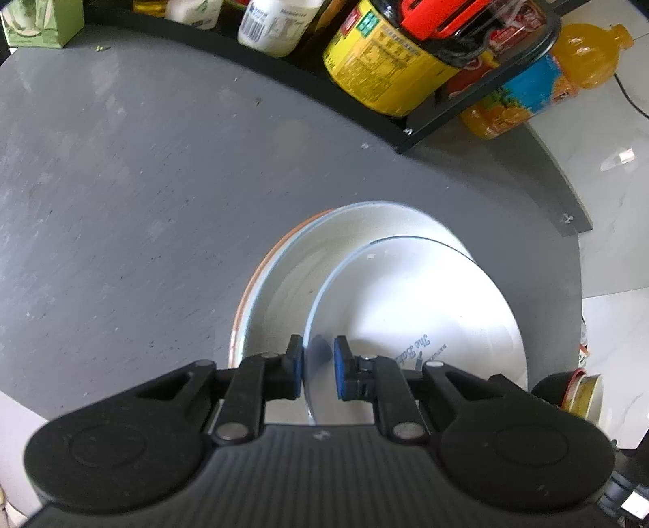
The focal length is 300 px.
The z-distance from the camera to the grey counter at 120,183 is 15.6 centimetres.
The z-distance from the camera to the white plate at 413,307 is 19.7 centimetres.
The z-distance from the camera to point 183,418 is 6.0 centimetres.
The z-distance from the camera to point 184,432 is 5.5 centimetres.
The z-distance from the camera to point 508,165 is 38.2 centimetres.
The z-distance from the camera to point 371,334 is 18.5 centimetres.
